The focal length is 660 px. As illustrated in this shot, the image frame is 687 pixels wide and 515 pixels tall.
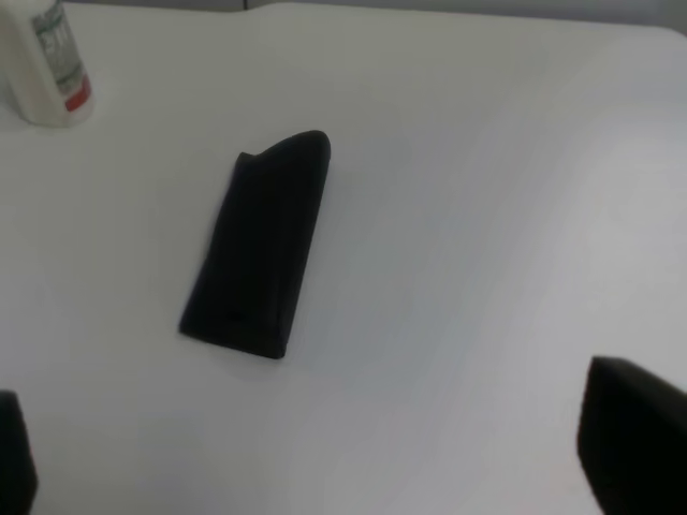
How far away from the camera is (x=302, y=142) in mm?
483

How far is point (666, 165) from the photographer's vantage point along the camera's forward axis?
492 millimetres

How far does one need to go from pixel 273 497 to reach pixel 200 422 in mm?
62

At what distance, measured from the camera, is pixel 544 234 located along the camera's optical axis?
0.456 meters

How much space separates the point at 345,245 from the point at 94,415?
189 millimetres

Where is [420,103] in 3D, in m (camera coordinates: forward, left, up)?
(0.531, -0.057, 0.135)

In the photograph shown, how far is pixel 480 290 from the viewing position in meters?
0.431

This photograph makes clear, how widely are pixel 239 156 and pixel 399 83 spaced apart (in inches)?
5.85

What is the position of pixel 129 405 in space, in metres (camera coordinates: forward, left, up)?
(0.391, 0.130, -0.079)

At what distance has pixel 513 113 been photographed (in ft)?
1.716

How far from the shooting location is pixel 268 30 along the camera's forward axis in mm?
584

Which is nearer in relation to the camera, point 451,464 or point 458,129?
point 451,464

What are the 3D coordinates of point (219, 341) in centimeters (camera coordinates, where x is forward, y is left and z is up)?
(40.9, 8.1, -4.4)

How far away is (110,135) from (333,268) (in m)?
0.215

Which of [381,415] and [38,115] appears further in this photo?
[38,115]

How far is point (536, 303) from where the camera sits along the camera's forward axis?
426mm

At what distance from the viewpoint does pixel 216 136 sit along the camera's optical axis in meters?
0.512

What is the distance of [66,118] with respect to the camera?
1.656 feet

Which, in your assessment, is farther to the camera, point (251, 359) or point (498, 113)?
point (498, 113)

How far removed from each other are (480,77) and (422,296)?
220 millimetres

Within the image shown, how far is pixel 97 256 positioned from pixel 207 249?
0.245ft
